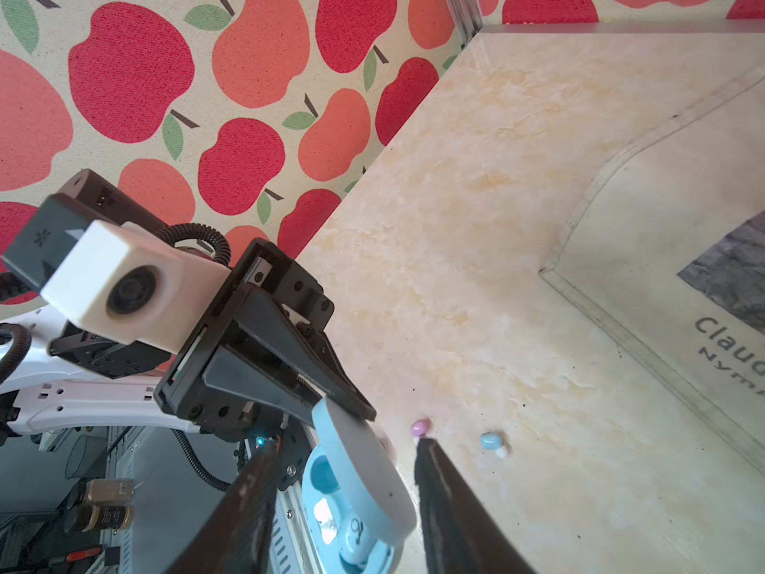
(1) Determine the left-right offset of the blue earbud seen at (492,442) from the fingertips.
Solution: right by 15.3 centimeters
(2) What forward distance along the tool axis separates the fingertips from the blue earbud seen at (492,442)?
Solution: ~16.6 centimeters
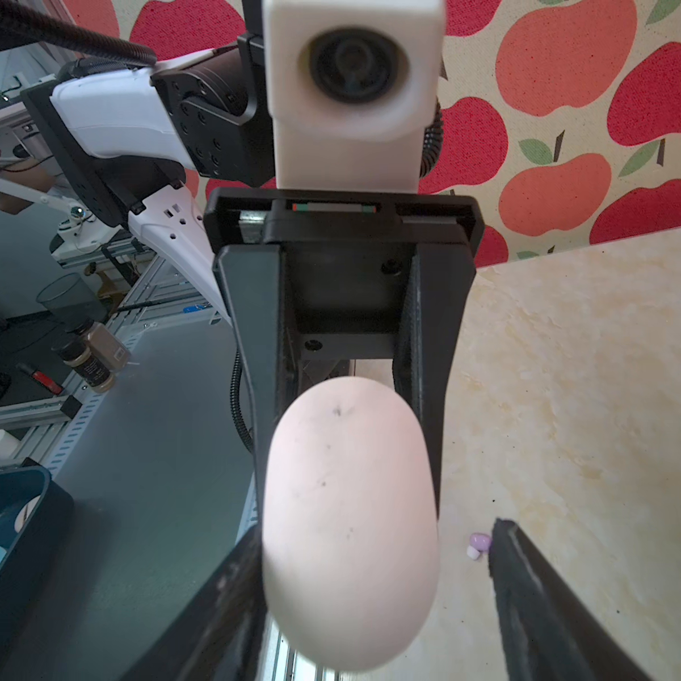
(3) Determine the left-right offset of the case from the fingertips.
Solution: left by 0.6 centimeters
